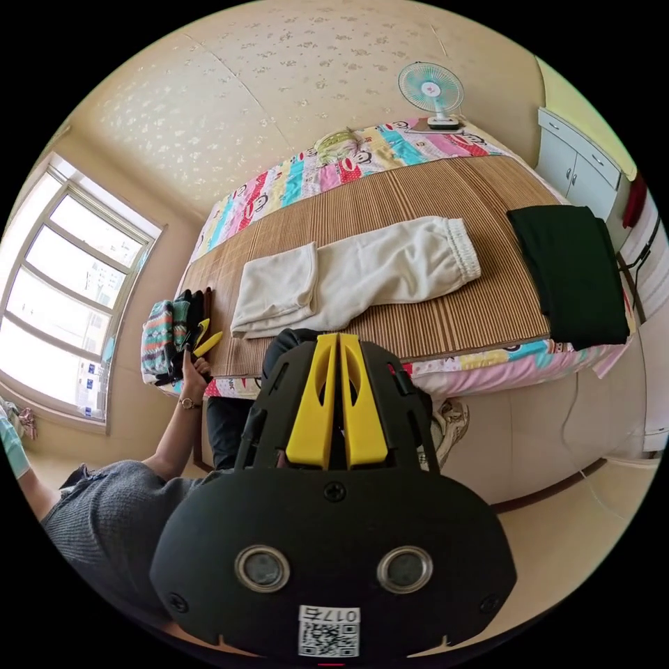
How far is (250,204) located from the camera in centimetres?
110.1

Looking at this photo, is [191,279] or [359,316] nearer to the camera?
[359,316]

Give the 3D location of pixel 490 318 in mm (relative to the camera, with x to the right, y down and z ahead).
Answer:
(370, -57, 382)

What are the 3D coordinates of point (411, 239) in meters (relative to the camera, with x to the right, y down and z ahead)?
(0.210, -0.285, 0.480)

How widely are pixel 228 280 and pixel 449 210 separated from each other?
0.99 m

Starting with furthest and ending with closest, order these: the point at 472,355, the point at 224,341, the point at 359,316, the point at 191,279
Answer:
the point at 191,279
the point at 224,341
the point at 359,316
the point at 472,355

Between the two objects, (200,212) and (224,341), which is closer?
(224,341)

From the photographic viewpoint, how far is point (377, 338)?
48.4 cm

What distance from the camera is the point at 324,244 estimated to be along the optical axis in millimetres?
668

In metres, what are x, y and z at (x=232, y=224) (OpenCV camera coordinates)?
(-0.725, -0.821, 1.113)

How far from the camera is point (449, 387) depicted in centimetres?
40.6

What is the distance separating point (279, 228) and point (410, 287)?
72.0cm

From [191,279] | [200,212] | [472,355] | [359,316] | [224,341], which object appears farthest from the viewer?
[200,212]

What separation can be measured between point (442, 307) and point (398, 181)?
61.6cm

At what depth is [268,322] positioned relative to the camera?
1.931ft

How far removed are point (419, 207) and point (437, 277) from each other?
13.93 inches

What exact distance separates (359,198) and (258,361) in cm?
74.6

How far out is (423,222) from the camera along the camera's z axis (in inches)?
18.41

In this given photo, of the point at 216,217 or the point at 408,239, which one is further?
the point at 216,217

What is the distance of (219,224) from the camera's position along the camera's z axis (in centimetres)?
123.1

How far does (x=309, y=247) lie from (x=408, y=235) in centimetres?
31.8

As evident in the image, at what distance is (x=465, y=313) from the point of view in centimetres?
41.2

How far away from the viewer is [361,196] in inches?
26.82
